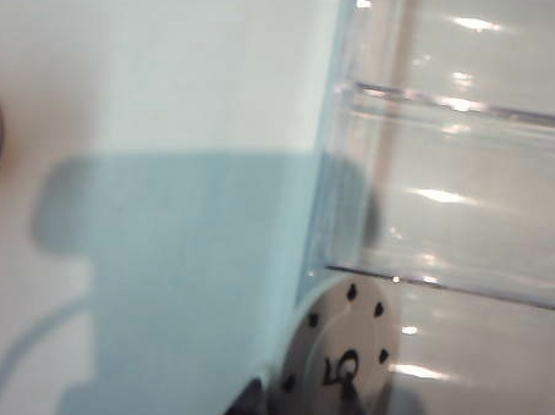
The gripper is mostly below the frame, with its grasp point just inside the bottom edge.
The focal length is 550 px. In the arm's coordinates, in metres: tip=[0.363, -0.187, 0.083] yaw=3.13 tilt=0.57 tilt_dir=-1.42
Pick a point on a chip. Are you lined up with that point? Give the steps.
Chip: at (331, 381)
Going straight down, the gripper lands at: (308, 386)
Gap right in the picture ≈ 0.003 m
Gap up in the picture ≈ -0.001 m
Picture right, in the arm's axes = (cos(yaw), sin(yaw)) = (cos(3.13), sin(3.13)) = (-1.000, 0.012)
Picture up, in the arm's axes = (-sin(yaw), cos(yaw)) = (-0.012, -1.000)
Move = gap right × picture right + gap up × picture up = 0.003 × (-1.000, 0.012) + (-0.001) × (-0.012, -1.000) = (-0.003, 0.001) m
New position = tip + move = (0.363, -0.187) + (-0.003, 0.001) = (0.360, -0.186) m
Length of the move = √((-0.003)² + 0.001²) = 0.003 m
Lined up (within 0.02 m)? 0.003 < 0.02, so yes
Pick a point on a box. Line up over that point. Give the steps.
Box: at (501, 191)
Going straight down, the gripper lands at: (308, 386)
Gap right in the picture ≈ 0.041 m
Gap up in the picture ≈ 0.039 m
Picture right, in the arm's axes = (cos(yaw), sin(yaw)) = (cos(3.13), sin(3.13)) = (-1.000, 0.012)
Picture up, in the arm's axes = (-sin(yaw), cos(yaw)) = (-0.012, -1.000)
Move = gap right × picture right + gap up × picture up = 0.041 × (-1.000, 0.012) + 0.039 × (-0.012, -1.000) = (-0.041, -0.039) m
New position = tip + move = (0.363, -0.187) + (-0.041, -0.039) = (0.322, -0.226) m
Length of the move = √((-0.041)² + (-0.039)²) = 0.057 m
Already lined up (within 0.02 m)? 0.057 ≥ 0.02, so no
